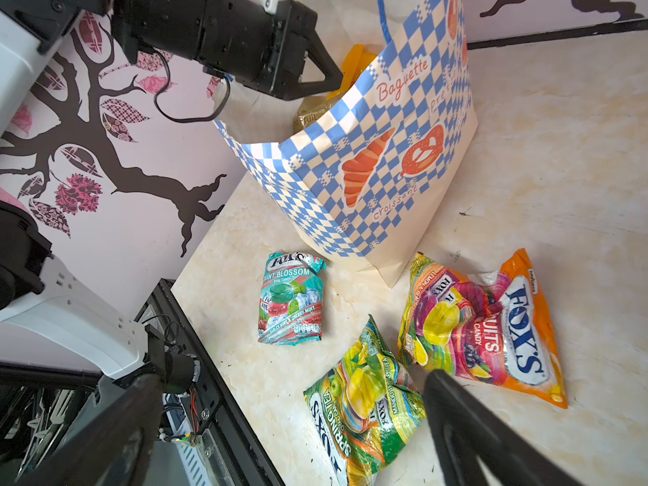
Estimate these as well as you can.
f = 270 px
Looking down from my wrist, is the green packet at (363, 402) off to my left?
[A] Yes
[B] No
B
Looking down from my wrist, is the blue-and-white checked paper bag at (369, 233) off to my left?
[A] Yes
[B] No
B
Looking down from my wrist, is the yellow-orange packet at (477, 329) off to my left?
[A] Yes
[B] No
B
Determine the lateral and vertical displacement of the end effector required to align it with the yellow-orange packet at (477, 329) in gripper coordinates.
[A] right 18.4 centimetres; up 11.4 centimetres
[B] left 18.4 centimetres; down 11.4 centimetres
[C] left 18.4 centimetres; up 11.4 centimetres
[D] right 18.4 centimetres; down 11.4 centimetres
D
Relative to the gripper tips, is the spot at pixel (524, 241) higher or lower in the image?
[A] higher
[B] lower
A
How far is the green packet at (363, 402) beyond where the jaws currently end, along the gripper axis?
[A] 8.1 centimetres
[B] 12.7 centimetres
B
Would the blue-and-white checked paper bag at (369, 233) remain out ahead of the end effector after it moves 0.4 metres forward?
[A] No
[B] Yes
A
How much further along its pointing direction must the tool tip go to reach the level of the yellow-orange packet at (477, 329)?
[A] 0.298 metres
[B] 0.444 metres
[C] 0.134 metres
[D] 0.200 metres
C
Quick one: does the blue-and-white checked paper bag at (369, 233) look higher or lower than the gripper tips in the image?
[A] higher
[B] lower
A
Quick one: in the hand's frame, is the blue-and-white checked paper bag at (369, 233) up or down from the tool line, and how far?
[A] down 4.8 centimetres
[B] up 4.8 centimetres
A
